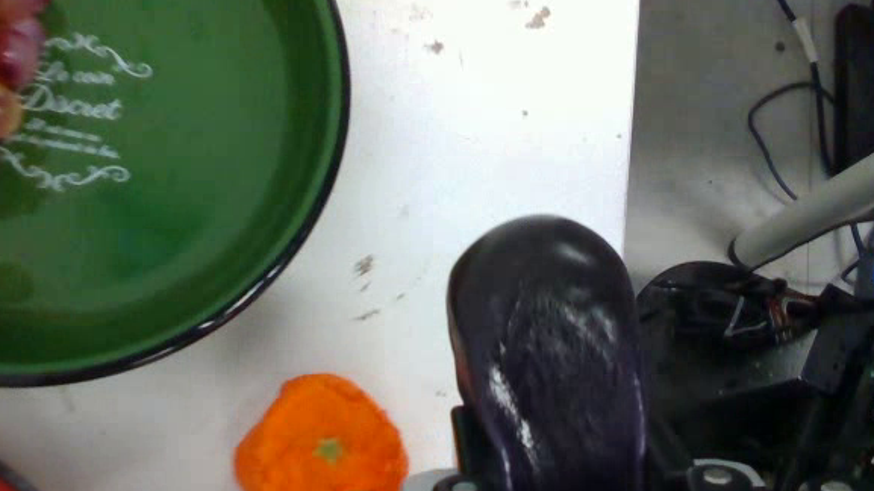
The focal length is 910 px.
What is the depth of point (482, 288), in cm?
18.1
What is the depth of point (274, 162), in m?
0.35
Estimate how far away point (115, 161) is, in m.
0.35
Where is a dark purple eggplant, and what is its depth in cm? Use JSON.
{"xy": [541, 297], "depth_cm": 17.7}
